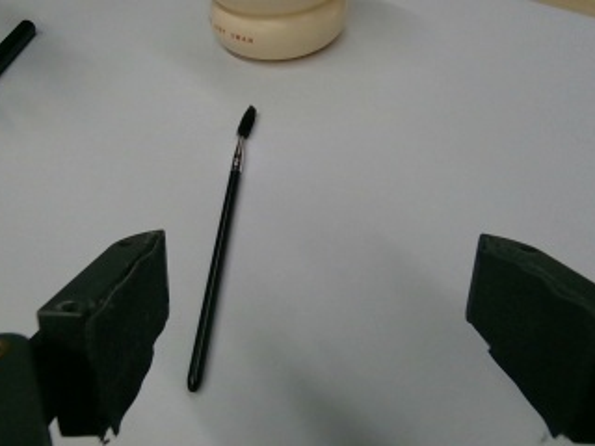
The range from the camera to the spot at pixel (151, 313) is 8.3 centimeters.
The spoolie brush at (222, 244) appears at a camera distance of 19.1 centimeters.
The camera sees the spot at pixel (155, 166) at a depth of 23.0 centimeters.
The straight-line distance between the spoolie brush at (222, 244) and the spot at pixel (259, 160) is 6.1 centimeters.
The Euclidean distance from the spot at pixel (164, 368) to the spot at pixel (155, 166) measures 11.9 centimeters.
The camera's distance to the spot at pixel (556, 331) comes out to 7.4 centimeters.
As far as I can tell, the spot at pixel (259, 160) is 22.8 centimeters from the camera.
The spot at pixel (164, 368) has a depth from the camera of 15.9 centimeters.
